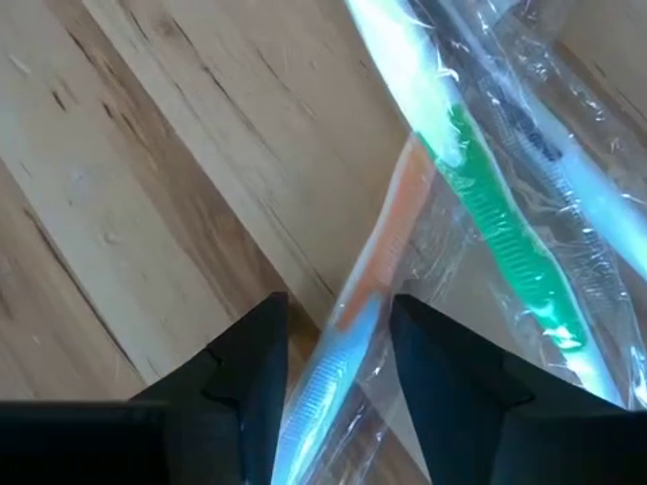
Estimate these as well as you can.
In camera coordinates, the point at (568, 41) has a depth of 11.8 cm.
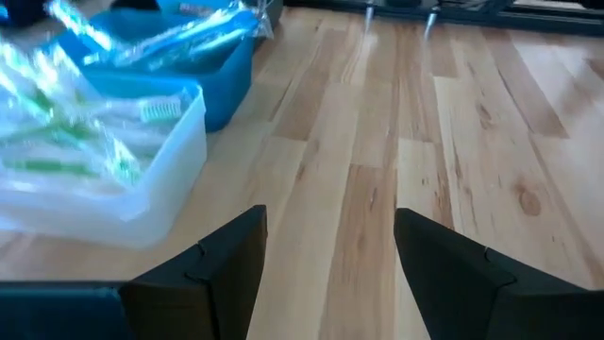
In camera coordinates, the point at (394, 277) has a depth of 20.6 cm.
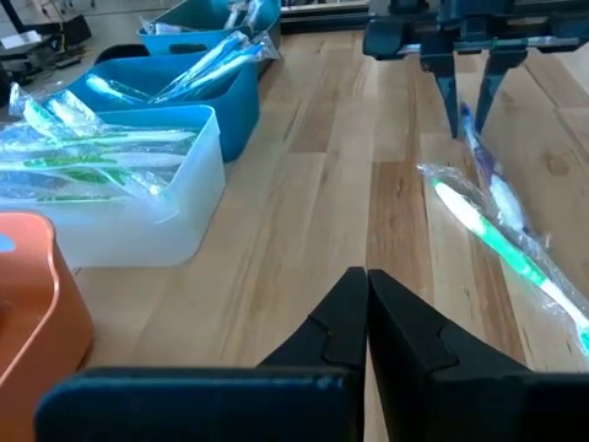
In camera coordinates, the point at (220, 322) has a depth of 25.6 cm.
